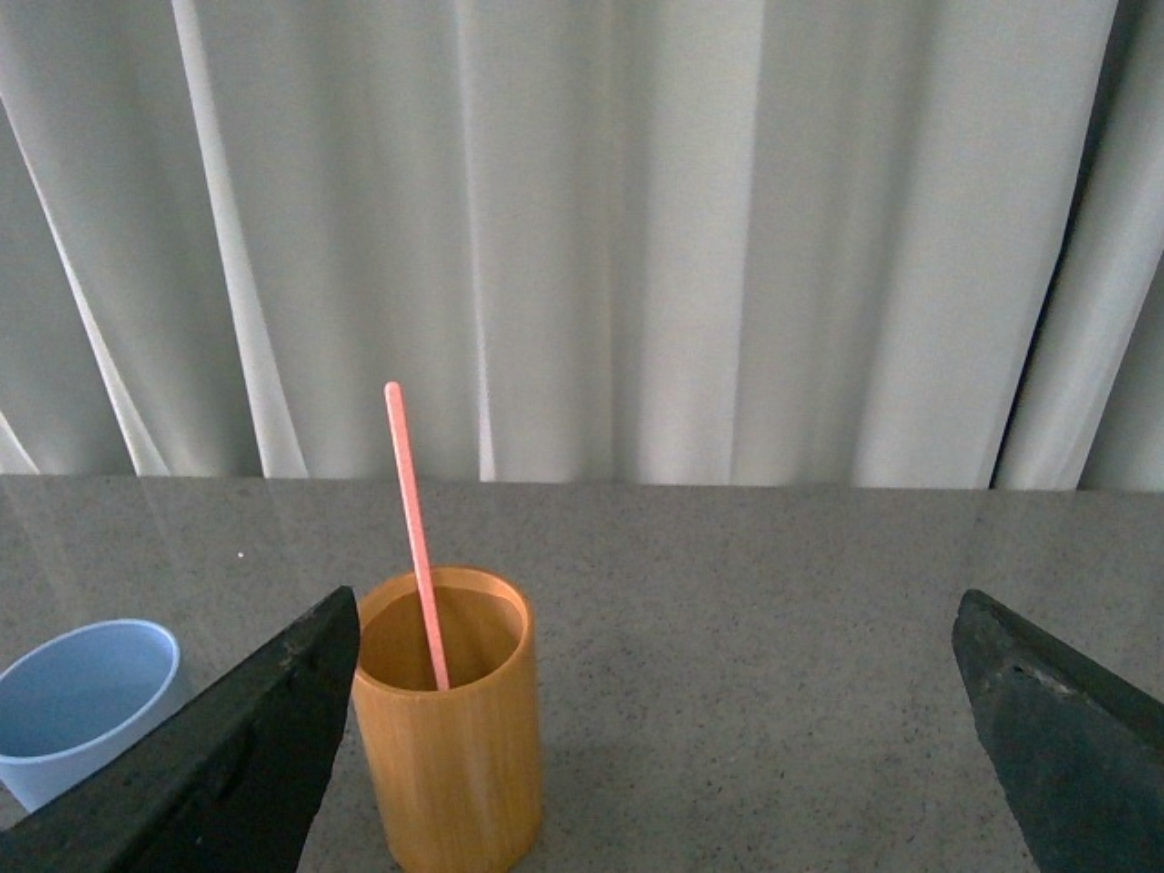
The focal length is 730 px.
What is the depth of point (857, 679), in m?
0.45
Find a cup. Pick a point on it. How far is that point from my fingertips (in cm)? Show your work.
Where the fingertips would meet: pixel (639, 608), depth ≈ 10.0 cm
Cup: pixel (455, 755), depth ≈ 29.3 cm
Ahead = object depth - fingertip depth = 29.3 - 10.0 = 19.3 cm
Right of the fingertips ≈ -5.9 cm
Down from the fingertips ≈ 10.3 cm
Distance = sqrt(ahead^2 + right^2 + down^2) = sqrt(19.3^2 + (-5.9)^2 + 10.3^2) = 22.7 cm
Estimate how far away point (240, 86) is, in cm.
48.6
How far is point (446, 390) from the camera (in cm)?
65.3
